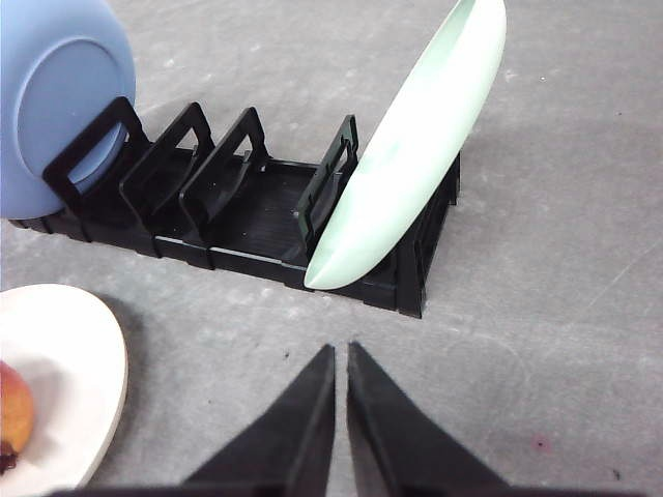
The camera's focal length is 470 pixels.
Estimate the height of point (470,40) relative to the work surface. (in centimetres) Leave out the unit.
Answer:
17.2
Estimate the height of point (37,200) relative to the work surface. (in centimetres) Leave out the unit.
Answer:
5.6
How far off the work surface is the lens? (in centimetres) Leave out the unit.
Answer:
27.6
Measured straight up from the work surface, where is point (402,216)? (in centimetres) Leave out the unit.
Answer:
12.0
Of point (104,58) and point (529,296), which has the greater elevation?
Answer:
point (104,58)
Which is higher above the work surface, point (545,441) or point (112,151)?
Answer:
point (112,151)
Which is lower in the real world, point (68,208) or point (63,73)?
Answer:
point (68,208)
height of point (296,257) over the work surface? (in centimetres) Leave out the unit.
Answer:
2.1
